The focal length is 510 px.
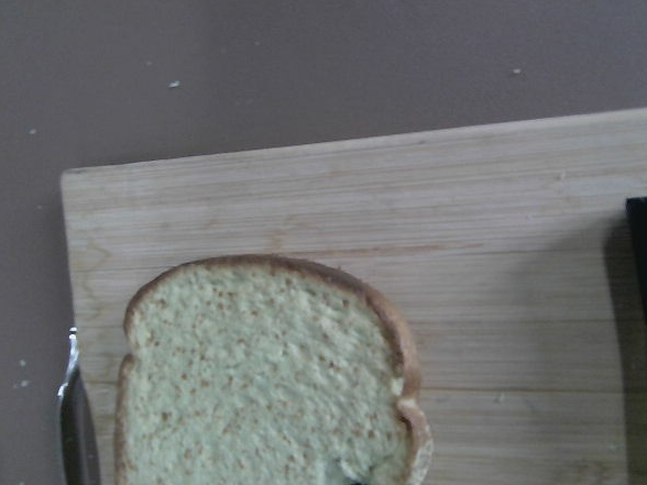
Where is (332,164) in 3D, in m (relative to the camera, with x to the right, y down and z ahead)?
(0.003, -0.028, 0.179)

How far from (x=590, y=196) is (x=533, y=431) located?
0.08 meters

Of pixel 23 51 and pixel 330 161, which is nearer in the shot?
pixel 330 161

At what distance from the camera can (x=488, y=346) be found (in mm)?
167

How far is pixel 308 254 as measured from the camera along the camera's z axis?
0.598ft

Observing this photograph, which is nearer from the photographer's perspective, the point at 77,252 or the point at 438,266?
the point at 438,266

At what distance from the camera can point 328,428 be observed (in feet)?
0.51

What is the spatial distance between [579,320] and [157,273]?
151 mm

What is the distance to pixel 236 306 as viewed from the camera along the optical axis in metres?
0.17

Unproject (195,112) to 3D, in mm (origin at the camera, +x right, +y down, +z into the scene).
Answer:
(-53, -53, 209)

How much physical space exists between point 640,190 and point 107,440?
214 millimetres

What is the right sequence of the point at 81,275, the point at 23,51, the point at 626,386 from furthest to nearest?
the point at 23,51
the point at 81,275
the point at 626,386

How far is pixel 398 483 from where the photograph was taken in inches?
5.75

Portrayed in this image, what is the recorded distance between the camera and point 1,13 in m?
0.23

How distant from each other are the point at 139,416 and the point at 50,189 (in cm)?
11.4

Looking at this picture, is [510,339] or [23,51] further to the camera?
[23,51]

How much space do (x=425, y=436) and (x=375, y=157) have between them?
0.09 m

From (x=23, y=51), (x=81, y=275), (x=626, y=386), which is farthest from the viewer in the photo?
(x=23, y=51)

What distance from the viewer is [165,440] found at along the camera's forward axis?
0.17 meters

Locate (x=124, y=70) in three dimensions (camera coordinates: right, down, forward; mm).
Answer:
(-84, -73, 217)

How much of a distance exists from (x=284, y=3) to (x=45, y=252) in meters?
0.15

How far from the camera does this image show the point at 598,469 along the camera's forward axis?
0.16 m

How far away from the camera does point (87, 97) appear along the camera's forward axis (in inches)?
8.75
